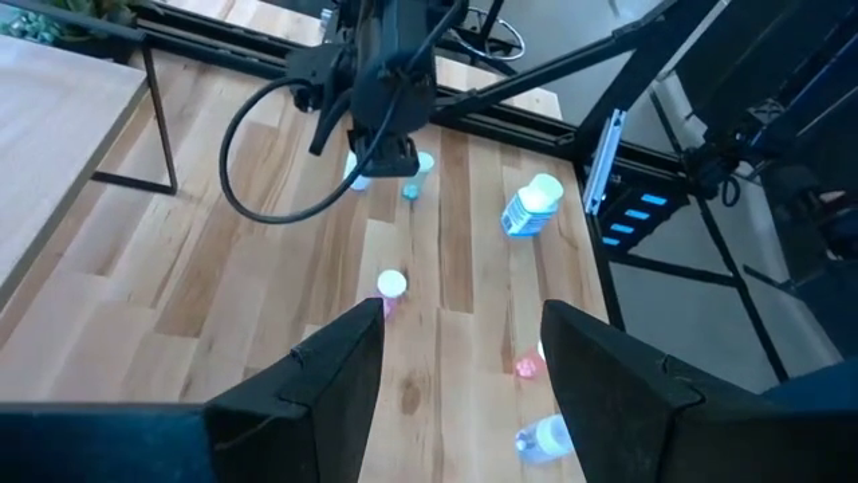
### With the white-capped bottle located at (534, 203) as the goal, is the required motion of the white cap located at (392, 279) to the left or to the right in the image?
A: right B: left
A

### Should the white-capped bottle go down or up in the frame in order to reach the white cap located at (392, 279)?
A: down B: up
A

